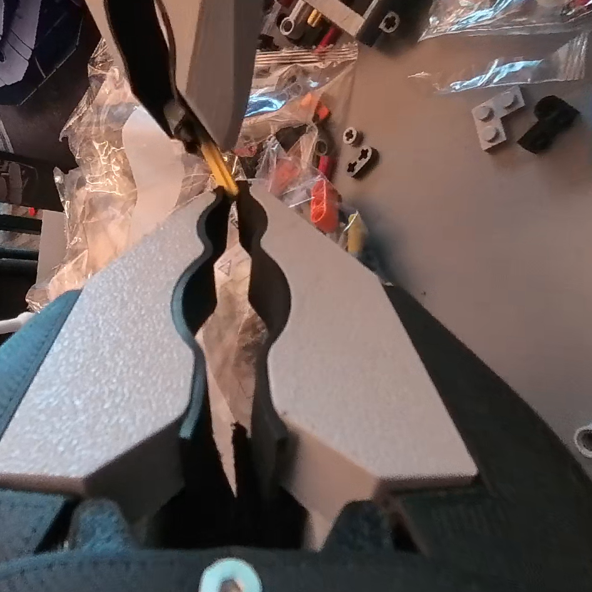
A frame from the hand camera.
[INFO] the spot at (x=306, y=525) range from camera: 21 centimeters
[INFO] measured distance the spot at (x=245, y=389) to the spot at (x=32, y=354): 16 centimeters
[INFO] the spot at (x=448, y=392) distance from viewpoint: 8 centimeters
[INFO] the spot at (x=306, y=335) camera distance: 9 centimeters
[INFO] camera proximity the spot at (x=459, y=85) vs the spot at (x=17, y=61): the spot at (x=459, y=85)
